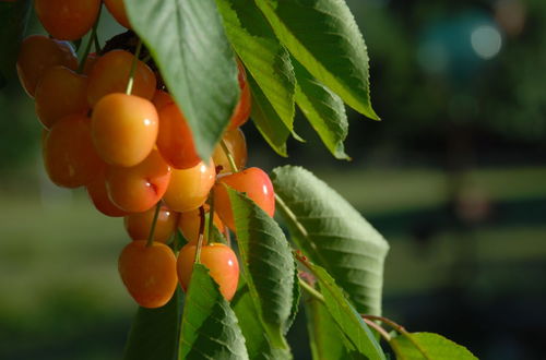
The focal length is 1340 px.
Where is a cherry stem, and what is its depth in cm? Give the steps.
Pixel: (88, 44)
Edges: (79, 73), (102, 7)
Apparent span = sqrt((102 - 79)^2 + (73 - 7)^2) = 70 px
True span ≈ 2.3 cm
Depth = focal length * true span / apparent span = 1340 * 2.3 / 70 = 44.0 cm
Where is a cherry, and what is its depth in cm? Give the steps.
Pixel: (123, 129)
Edges: (123, 94), (125, 166)
Apparent span = sqrt((125 - 123)^2 + (166 - 94)^2) = 72 px
True span ≈ 2.1 cm
Depth = focal length * true span / apparent span = 1340 * 2.1 / 72 = 39.1 cm
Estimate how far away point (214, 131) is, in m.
0.36
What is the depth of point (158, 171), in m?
0.42
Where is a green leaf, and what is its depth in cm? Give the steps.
Pixel: (265, 266)
Edges: (245, 195), (287, 347)
Apparent span = sqrt((287 - 245)^2 + (347 - 195)^2) = 158 px
True span ≈ 5.1 cm
Depth = focal length * true span / apparent span = 1340 * 5.1 / 158 = 43.3 cm
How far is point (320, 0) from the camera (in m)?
0.43
